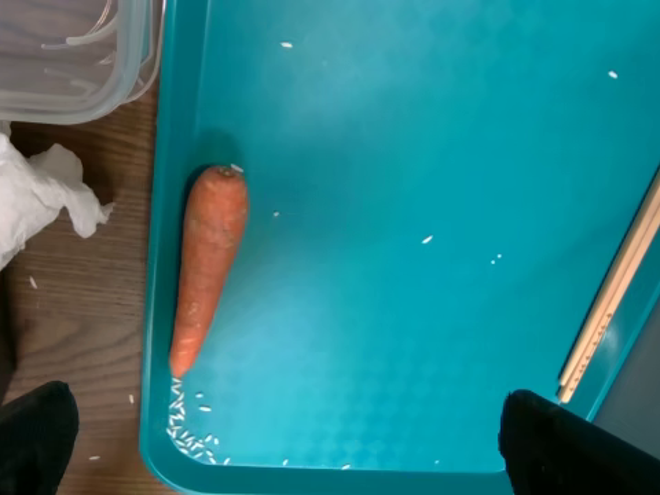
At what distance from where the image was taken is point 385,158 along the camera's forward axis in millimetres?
238

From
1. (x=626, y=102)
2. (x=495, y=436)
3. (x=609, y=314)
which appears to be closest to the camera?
(x=626, y=102)

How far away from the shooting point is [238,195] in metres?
0.207

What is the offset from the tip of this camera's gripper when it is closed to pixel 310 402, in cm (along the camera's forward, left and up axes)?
(19.8, 0.4, -6.8)

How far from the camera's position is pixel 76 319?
0.804 ft

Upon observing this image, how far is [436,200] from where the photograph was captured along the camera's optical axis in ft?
0.828

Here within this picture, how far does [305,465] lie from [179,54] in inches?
10.80

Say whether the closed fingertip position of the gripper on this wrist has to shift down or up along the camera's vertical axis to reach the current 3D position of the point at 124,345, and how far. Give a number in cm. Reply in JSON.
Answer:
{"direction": "down", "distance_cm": 2.5}

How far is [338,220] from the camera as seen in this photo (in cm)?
24.6

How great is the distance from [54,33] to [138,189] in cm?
7.8

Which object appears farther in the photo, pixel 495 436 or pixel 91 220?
pixel 495 436

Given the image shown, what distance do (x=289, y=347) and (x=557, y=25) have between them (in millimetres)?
222

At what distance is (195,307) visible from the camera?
0.230 metres

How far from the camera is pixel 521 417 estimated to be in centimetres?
9.2

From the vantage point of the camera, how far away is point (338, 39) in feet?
0.693

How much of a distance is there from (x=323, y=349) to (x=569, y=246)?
0.161 m

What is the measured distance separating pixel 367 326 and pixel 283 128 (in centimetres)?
13.0

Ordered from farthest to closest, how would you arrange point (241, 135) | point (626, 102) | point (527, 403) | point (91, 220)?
point (626, 102)
point (241, 135)
point (91, 220)
point (527, 403)

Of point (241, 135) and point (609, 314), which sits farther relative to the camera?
point (609, 314)

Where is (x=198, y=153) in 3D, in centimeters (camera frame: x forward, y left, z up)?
(21.8, 6.6, 4.7)

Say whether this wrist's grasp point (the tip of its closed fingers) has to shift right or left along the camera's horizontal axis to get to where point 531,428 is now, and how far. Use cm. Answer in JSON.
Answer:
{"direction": "right", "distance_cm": 4.8}

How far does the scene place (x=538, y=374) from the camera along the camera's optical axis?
0.319 metres

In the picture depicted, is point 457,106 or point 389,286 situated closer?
point 457,106

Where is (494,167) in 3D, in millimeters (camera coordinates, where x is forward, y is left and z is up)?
(251, -88, 44)

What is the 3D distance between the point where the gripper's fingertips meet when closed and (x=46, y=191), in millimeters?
132

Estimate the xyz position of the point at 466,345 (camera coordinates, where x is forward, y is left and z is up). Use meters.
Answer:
(0.297, -0.088, -0.064)
